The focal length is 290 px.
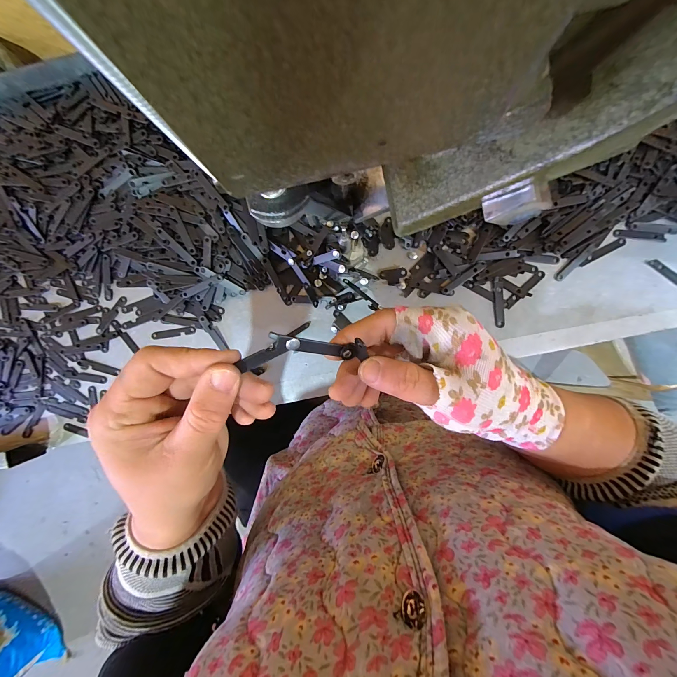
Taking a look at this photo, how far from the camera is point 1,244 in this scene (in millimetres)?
335

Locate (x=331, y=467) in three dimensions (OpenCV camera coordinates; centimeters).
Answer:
(-0.7, 12.5, 28.5)

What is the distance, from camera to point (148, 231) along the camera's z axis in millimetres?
316

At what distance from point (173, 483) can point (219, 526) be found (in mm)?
100

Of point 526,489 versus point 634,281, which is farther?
point 634,281

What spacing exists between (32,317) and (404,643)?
476mm

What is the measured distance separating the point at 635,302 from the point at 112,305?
583 millimetres

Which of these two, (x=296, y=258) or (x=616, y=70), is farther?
(x=296, y=258)

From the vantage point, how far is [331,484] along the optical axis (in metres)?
0.268

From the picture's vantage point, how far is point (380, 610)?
165 mm

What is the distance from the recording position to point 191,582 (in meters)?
0.232

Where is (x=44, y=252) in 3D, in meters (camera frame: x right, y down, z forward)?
(-0.337, -0.098, 0.336)

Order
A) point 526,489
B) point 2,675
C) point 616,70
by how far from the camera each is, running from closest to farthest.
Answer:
1. point 616,70
2. point 526,489
3. point 2,675

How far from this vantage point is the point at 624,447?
0.696 feet

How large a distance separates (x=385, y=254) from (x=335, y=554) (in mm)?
275

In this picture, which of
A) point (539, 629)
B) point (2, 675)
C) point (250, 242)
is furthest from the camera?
point (2, 675)

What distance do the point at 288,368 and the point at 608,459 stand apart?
0.285 m

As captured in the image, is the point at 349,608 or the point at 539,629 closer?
the point at 539,629

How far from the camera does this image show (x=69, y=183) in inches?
12.43

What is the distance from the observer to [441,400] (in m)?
0.157

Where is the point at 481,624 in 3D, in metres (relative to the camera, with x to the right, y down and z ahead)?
(0.073, 0.145, 0.149)

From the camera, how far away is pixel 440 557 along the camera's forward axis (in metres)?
0.181

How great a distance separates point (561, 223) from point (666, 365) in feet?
1.708
